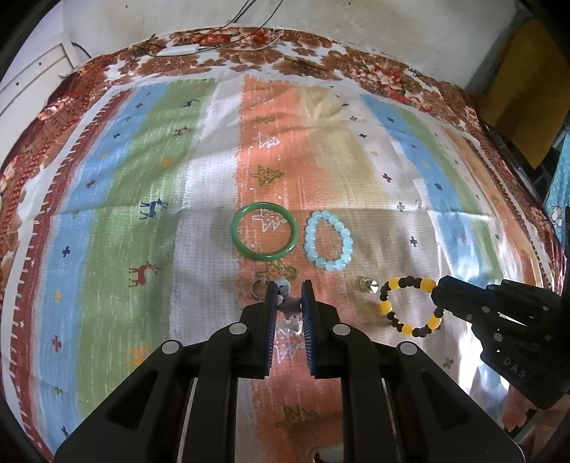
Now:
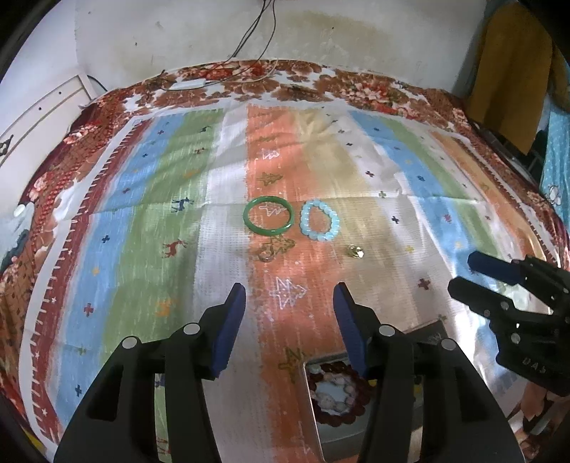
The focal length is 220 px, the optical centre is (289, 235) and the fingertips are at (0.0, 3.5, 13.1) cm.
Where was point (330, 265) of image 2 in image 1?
[339, 304]
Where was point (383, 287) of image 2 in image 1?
[395, 331]
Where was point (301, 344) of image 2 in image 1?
[301, 401]
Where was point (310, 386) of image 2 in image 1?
[310, 444]
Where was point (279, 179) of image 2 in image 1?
[278, 177]
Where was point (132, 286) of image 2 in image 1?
[98, 323]
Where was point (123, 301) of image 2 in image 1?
[90, 342]
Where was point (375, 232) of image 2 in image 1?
[392, 258]
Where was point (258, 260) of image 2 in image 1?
[250, 297]
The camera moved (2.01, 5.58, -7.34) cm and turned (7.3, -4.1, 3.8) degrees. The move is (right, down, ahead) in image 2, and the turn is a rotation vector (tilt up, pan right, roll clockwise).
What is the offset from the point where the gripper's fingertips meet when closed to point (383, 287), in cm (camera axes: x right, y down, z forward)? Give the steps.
In image 1: (395, 331)
Lens distortion: too large to triangulate
Depth by eye ≈ 25.7 cm
Right of the camera ≈ 12.0 cm
Down from the camera ≈ 6.6 cm
From the fingertips = (right, down, depth) - fingertips = (12.0, 6.6, 25.7) - (0.0, 3.5, 13.1) = (12.0, 3.1, 12.6) cm
Would closing now pinch that exact spot? no
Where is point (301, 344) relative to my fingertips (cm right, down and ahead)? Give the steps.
In image 1: (301, 401)
Lens distortion: too large to triangulate
Depth by eye ≈ 20.9 cm
Right of the camera ≈ 1.3 cm
Down from the camera ≈ 11.5 cm
From the fingertips = (right, down, depth) - fingertips = (1.3, 11.5, 20.9) - (0.0, 3.5, 13.1) = (1.3, 8.0, 7.8) cm
Would closing now pinch that exact spot? no
